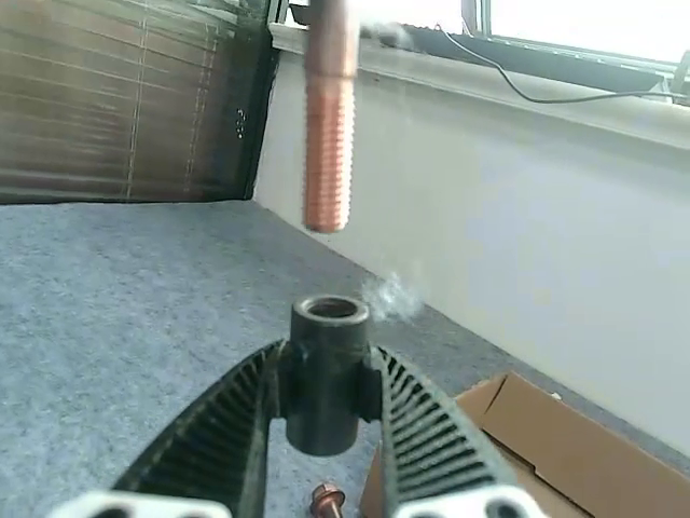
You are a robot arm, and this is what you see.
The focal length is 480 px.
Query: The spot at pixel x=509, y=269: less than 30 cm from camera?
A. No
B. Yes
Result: A
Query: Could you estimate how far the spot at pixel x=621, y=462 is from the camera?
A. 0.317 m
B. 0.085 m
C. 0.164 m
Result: A
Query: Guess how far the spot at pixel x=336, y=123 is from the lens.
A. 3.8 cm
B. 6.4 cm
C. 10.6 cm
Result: C
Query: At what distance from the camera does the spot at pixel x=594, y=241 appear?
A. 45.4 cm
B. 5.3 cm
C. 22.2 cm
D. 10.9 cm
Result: A
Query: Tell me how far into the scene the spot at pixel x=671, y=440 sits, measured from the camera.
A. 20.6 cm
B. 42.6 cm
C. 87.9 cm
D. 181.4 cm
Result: B
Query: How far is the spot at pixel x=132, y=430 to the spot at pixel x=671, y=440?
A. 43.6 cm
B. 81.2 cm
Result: A
